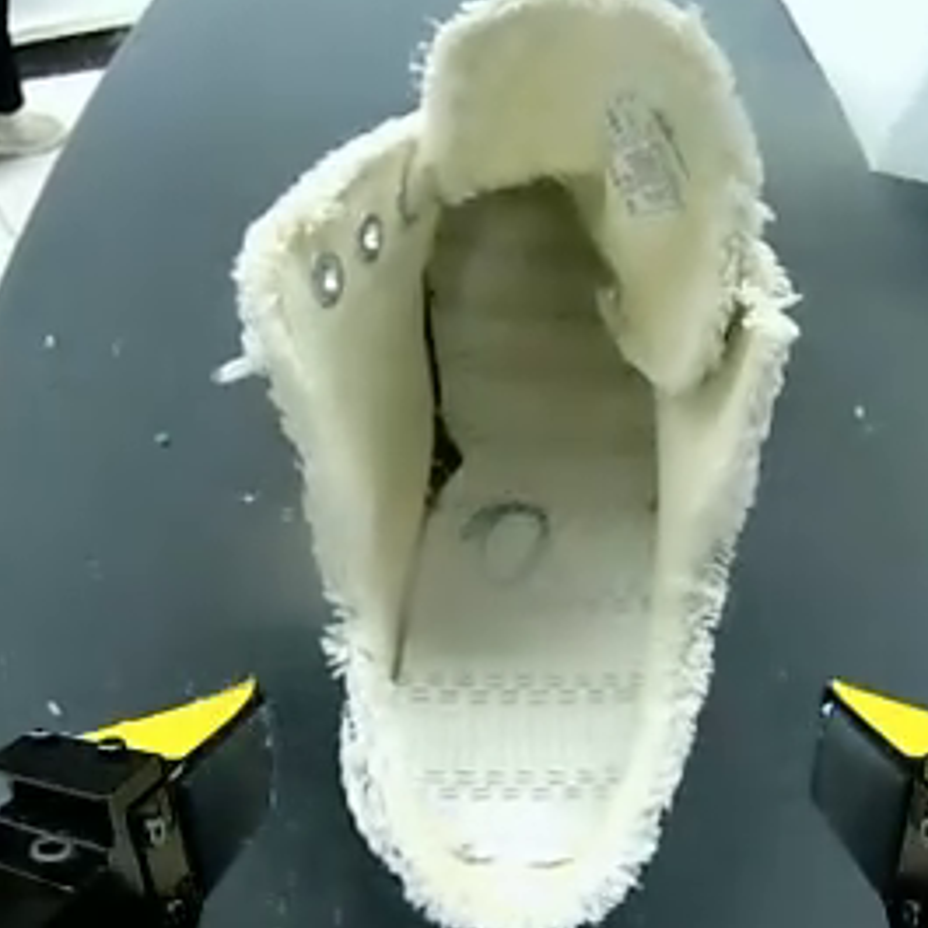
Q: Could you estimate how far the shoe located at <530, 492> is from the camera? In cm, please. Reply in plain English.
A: The shoe located at <530, 492> sits 20 centimeters from the camera.
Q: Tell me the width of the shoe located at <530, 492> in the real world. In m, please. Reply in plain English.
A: The width across the shoe located at <530, 492> works out to 0.09 meters.
